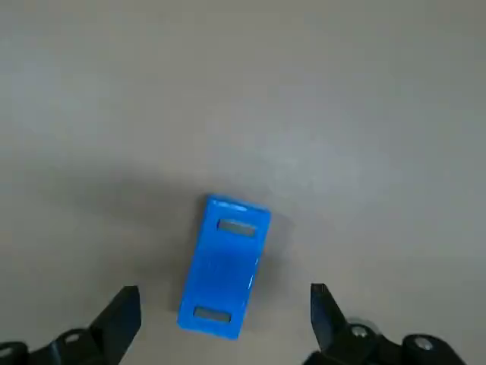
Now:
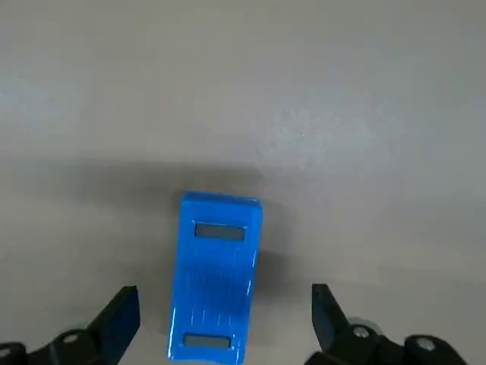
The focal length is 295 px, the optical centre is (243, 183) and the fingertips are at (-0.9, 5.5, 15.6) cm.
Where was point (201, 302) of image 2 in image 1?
[212, 283]
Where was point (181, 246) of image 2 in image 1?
[203, 237]
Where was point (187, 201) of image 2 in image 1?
[214, 201]
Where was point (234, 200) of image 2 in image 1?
[248, 206]
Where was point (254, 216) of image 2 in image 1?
[264, 220]
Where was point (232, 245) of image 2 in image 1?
[244, 241]
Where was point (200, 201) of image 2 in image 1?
[225, 202]
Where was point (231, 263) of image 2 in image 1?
[240, 255]
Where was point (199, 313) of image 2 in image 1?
[208, 292]
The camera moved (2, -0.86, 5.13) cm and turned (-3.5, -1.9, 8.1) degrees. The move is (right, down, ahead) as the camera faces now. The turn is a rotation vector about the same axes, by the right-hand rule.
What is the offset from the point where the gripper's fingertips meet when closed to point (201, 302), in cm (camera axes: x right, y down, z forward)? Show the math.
In image 1: (212, 283)
Lens distortion: small
Without the rotation = (212, 283) rotated by (3.5, 1.9, -8.1) degrees = (235, 266)
Parallax in y = 266 - 302 = -36 px
Pixels from centre = 266 - 183 = 83 px
Depth = (focal length * move down - pixels from centre * move ahead) / parallax = (295 * (-0.86) - 83 * 5.13) / (-36) = (-253.7 - 425.79) / (-36) = -679.49 / (-36) = 18.9 cm
Right of the camera = (x - centre x) * depth / focal length = (201 - 243) * 18.9 / 295 = -2.7 cm
Down from the camera = (y - centre y) * depth / focal length = (302 - 183) * 18.9 / 295 = 7.6 cm
Offset = (right, down, depth) - fingertips = (-2.7, 7.6, 18.9) - (-0.9, 5.5, 15.6) = (-1.8, 2.1, 3.3) cm
Would closing now pinch that exact spot? no
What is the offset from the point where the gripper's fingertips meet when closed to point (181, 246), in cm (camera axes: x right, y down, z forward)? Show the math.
In image 1: (203, 237)
Lens distortion: small
Without the rotation = (203, 237) rotated by (3.5, 1.9, -8.1) degrees = (220, 223)
Parallax in x = 220 - 181 = 39 px
Pixels from centre = 220 - 243 = -23 px
Depth = (focal length * move right - pixels from centre * move ahead) / parallax = (295 * 2 - (-23) * 5.13) / 39 = (590 - (-117.99)) / 39 = 707.99 / 39 = 18.2 cm
Right of the camera = (x - centre x) * depth / focal length = (181 - 243) * 18.2 / 295 = -3.8 cm
Down from the camera = (y - centre y) * depth / focal length = (246 - 183) * 18.2 / 295 = 3.9 cm
Offset = (right, down, depth) - fingertips = (-3.8, 3.9, 18.2) - (-0.9, 5.5, 15.6) = (-2.9, -1.6, 2.6) cm
Would closing now pinch that exact spot? no
